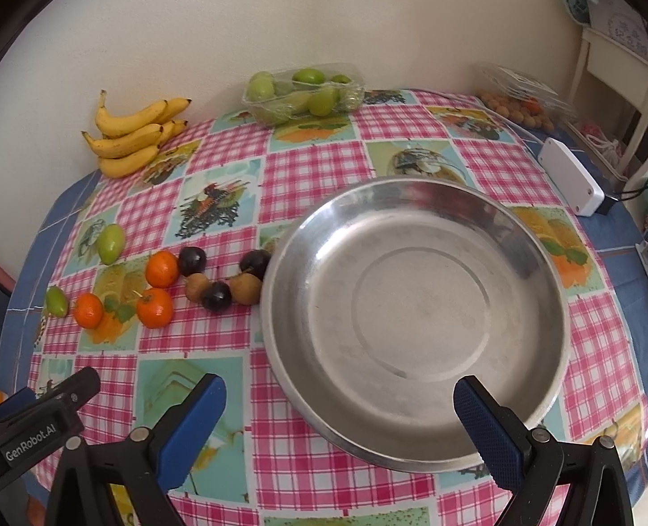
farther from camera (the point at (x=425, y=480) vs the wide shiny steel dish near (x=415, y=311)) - the wide shiny steel dish near (x=415, y=311)
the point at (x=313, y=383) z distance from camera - 16.9cm
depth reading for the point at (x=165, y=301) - 21.1cm
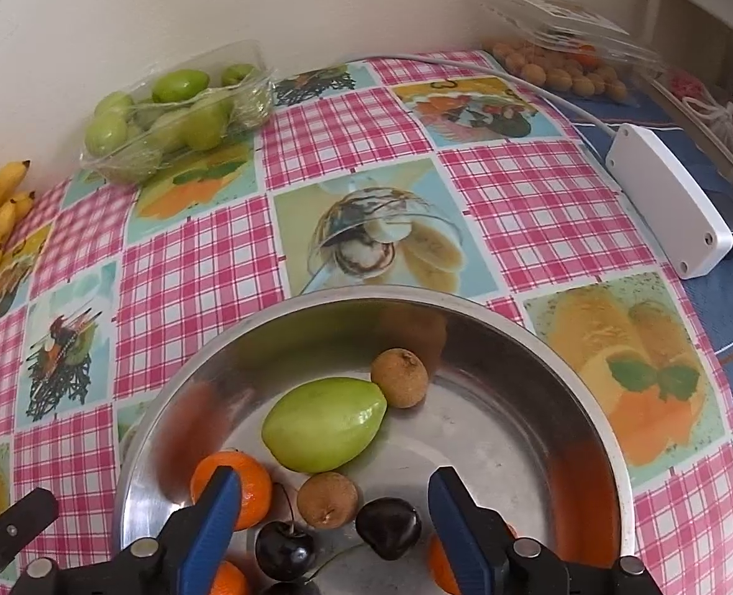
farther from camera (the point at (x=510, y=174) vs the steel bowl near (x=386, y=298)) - the point at (x=510, y=174)
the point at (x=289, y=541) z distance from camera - 13.2cm
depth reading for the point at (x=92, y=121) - 26.7cm
